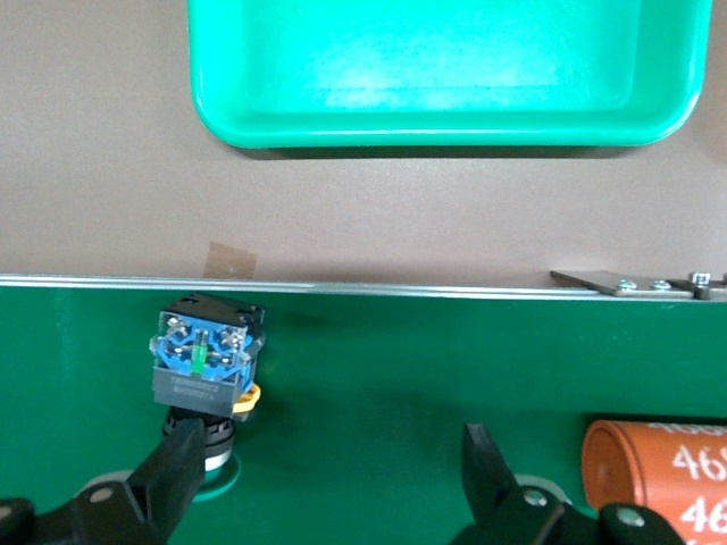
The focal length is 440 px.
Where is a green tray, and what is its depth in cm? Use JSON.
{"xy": [291, 73], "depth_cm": 24.4}
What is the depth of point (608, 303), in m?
0.184
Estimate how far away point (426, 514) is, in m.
0.201
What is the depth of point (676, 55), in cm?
21.6
